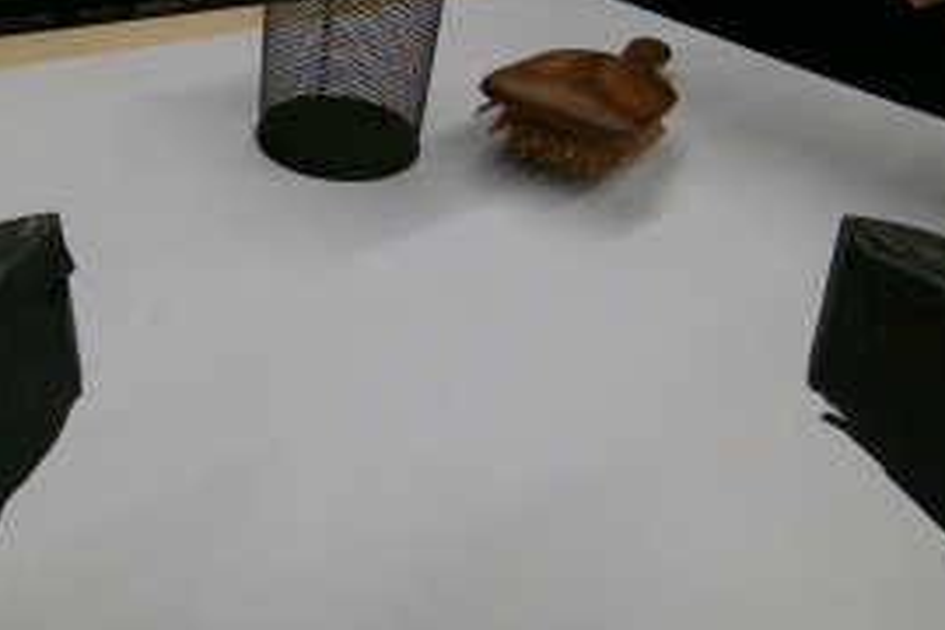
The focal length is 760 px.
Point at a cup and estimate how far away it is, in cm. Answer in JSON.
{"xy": [348, 106], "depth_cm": 33.9}
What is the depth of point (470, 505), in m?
0.214
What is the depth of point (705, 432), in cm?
25.1
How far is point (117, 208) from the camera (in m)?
0.314
